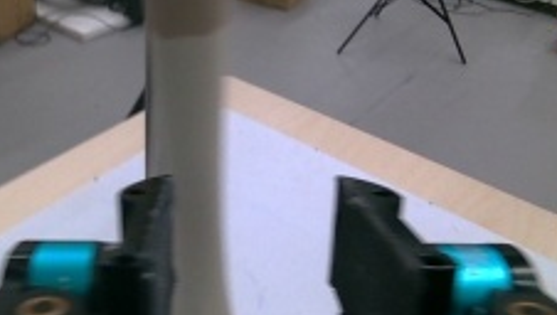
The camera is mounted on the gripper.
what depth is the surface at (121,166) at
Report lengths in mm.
about 508 mm

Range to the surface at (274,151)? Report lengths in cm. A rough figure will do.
about 57 cm

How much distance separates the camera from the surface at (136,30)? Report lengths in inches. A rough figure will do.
about 90 in

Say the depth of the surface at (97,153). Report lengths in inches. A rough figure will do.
about 21 in

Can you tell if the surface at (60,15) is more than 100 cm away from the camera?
yep

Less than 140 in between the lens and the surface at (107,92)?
yep

